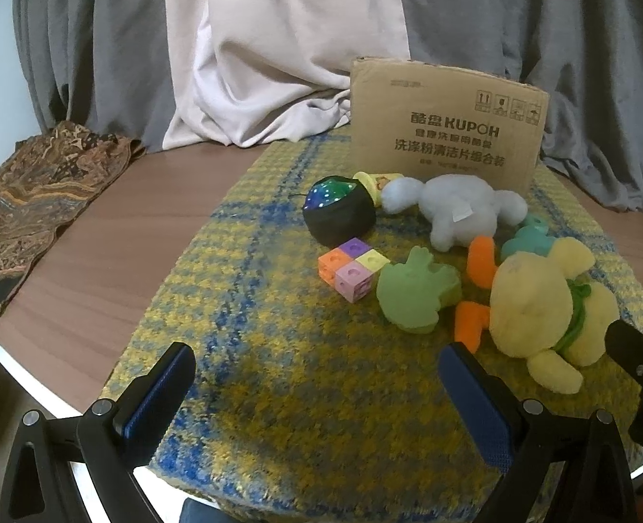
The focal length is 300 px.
Compute the depth of the duck @ (543, 309) in camera coordinates. I need it in centimeters.
=> roughly 13.9 cm
Point (202, 81) closer than the green soft toy @ (417, 290)?
=> no
Give me the depth of point (357, 233). I need it in centimeters.
=> roughly 24.1 cm
Give me the depth of point (490, 240). I need it in centimeters.
=> roughly 19.4 cm
